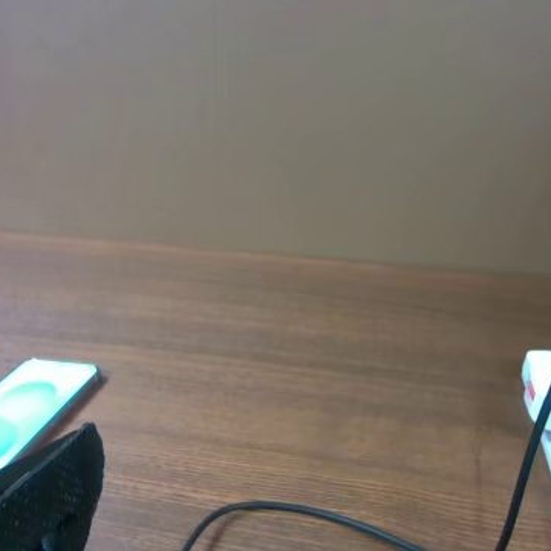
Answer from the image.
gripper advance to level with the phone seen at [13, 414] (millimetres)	204
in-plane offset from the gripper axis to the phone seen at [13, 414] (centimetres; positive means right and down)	[-23.7, 16.6]
